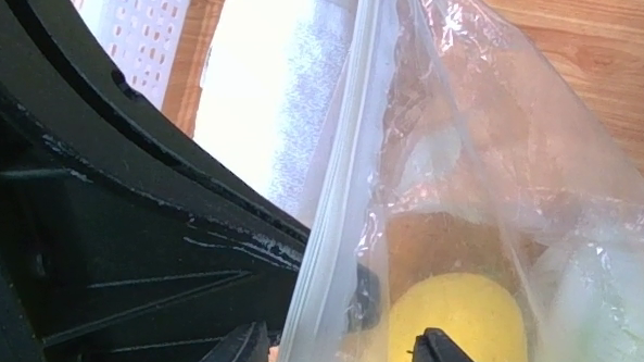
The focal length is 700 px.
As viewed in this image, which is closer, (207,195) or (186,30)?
(207,195)

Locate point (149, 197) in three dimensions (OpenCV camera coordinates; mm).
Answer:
(-34, 3, 139)

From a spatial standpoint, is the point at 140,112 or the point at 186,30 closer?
the point at 140,112

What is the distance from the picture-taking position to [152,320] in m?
0.164

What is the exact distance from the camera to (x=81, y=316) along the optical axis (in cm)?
15.0

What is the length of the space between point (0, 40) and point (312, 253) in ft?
0.231

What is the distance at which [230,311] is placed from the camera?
0.544 feet

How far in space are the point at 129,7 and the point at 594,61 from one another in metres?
0.253

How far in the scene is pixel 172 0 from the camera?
464 millimetres

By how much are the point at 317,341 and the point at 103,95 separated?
68 mm

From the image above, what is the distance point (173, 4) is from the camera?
465 millimetres

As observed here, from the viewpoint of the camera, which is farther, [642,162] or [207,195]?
[642,162]

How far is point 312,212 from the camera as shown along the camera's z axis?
1.179 ft

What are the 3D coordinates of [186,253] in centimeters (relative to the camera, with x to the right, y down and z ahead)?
(-3.0, 1.6, 15.4)

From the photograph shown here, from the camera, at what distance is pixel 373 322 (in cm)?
17.0

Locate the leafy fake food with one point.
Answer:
(632, 345)

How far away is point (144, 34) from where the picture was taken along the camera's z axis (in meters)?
0.435

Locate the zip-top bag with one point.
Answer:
(567, 198)
